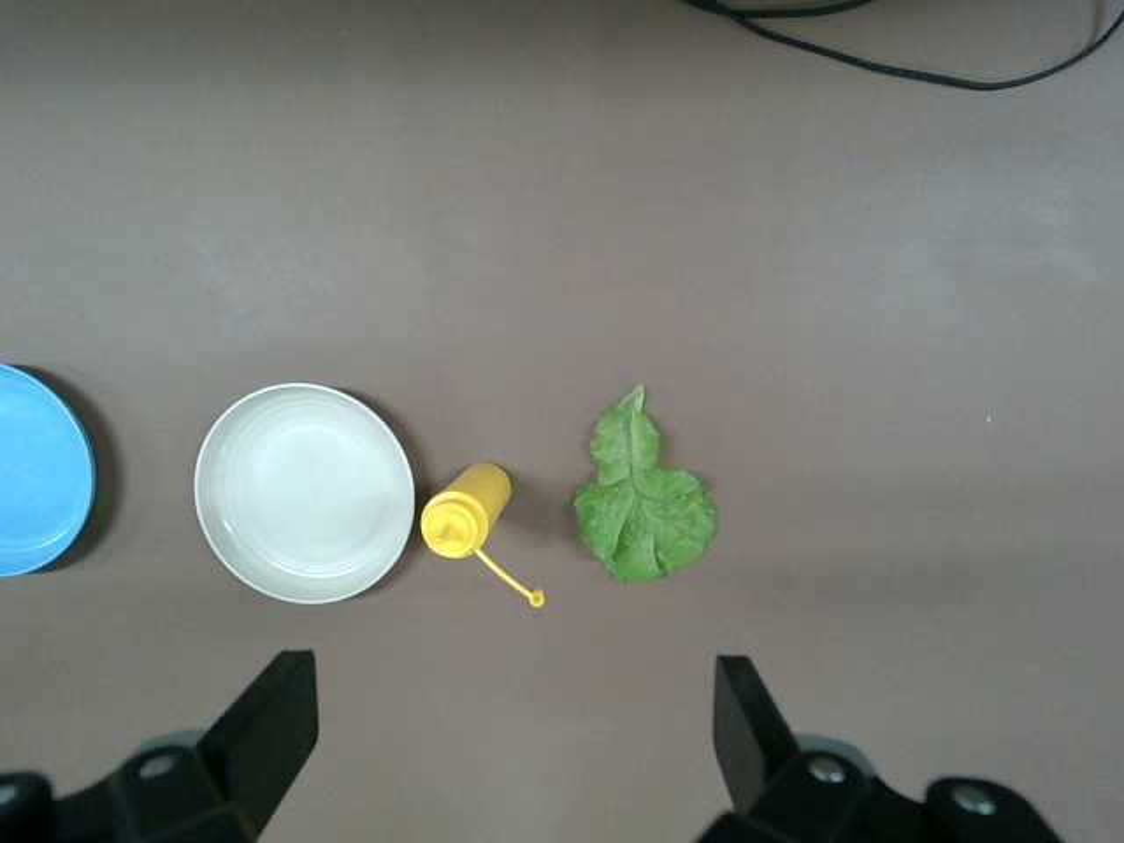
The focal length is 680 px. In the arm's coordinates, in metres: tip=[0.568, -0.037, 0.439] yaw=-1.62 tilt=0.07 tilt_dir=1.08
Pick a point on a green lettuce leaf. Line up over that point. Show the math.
Green lettuce leaf: at (645, 517)
Going straight down, the gripper lands at: (579, 447)
Error right in the picture ≈ 0.056 m
Error up in the picture ≈ -0.058 m
Picture right, in the arm's axes = (cos(yaw), sin(yaw)) = (cos(-1.62), sin(-1.62)) = (-0.049, -0.999)
Picture up, in the arm's axes = (-sin(yaw), cos(yaw)) = (0.999, -0.049)
Move = error right × picture right + error up × picture up = 0.056 × (-0.049, -0.999) + (-0.058) × (0.999, -0.049) = (-0.061, -0.053) m
Goal = tip + move = (0.568, -0.037) + (-0.061, -0.053) = (0.507, -0.090) m
Distance to move = √((-0.061)² + (-0.053)²) = 0.081 m
Already lined up (within 0.02 m)? 0.081 ≥ 0.02, so no
